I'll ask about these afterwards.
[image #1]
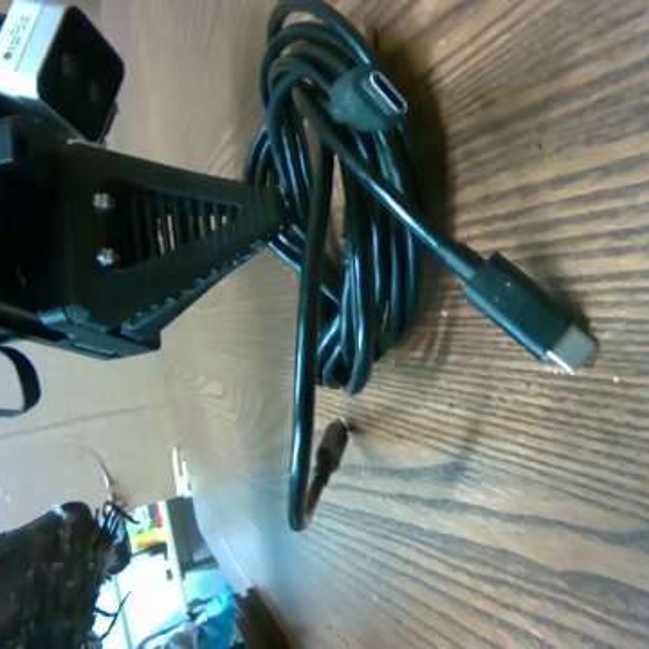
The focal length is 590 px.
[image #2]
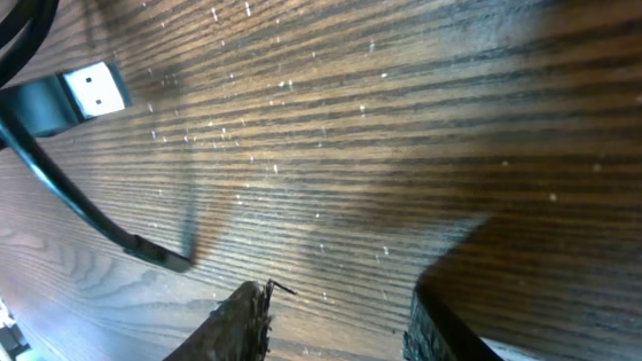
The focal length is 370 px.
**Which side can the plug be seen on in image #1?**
right

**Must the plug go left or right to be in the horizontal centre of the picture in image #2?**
right

